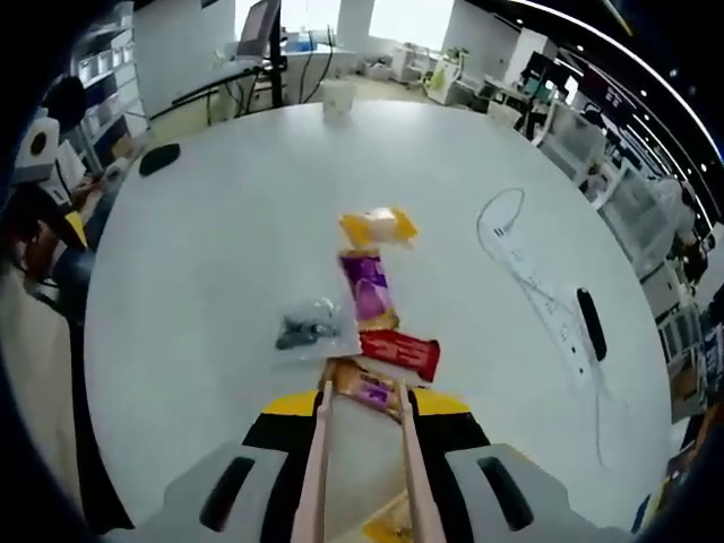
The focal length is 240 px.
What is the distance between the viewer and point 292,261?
0.763ft

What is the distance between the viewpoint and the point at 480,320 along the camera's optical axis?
0.749 feet

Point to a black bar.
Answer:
[588, 325]

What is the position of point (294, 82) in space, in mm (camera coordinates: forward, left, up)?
(1411, 588, 1634)

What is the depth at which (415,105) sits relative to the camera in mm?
533

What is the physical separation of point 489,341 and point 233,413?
9.79 inches

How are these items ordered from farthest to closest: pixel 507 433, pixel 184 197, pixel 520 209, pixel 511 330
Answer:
pixel 520 209
pixel 184 197
pixel 511 330
pixel 507 433

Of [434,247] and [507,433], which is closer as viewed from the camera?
[507,433]

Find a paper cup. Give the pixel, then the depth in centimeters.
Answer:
[337,100], 36.7 centimeters

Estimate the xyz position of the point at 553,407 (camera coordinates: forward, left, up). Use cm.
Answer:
(18.4, -21.7, -14.8)

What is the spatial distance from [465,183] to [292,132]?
12.57 inches

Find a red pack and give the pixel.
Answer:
(398,351)

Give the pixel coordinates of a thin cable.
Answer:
(479, 229)

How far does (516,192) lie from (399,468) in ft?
1.550

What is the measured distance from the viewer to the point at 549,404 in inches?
7.33

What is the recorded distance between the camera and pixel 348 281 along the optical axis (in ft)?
0.756

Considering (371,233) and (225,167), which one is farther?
(225,167)

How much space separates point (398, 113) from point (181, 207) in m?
0.500

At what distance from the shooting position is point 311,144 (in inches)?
13.73

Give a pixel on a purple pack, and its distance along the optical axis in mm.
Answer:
(369, 287), 205 mm

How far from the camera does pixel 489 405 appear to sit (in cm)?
18.4

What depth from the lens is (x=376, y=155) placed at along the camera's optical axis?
0.350 m

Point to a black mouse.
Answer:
(158, 161)
